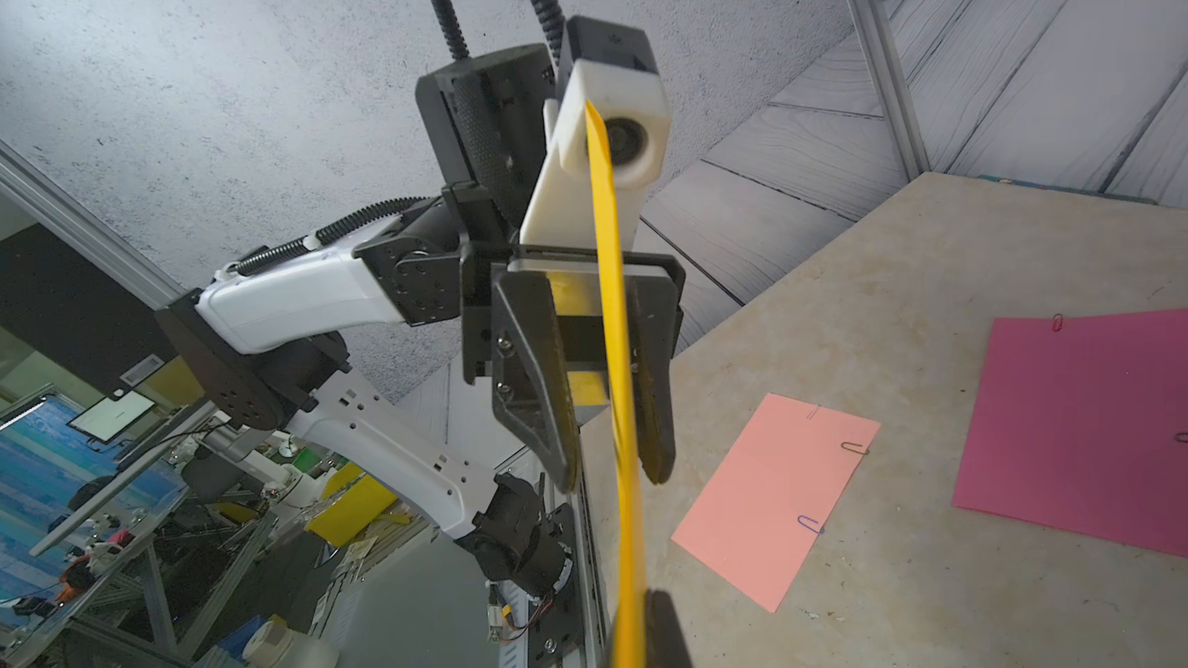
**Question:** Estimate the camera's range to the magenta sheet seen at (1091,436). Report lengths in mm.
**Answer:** roughly 357 mm

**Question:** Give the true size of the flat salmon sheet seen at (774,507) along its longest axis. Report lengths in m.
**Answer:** roughly 0.198 m

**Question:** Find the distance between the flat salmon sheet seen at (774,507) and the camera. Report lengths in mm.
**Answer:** roughly 467 mm

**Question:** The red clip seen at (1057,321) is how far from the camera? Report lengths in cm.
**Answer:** roughly 43.4 cm

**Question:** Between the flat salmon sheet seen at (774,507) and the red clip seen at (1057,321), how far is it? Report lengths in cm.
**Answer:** roughly 31.0 cm

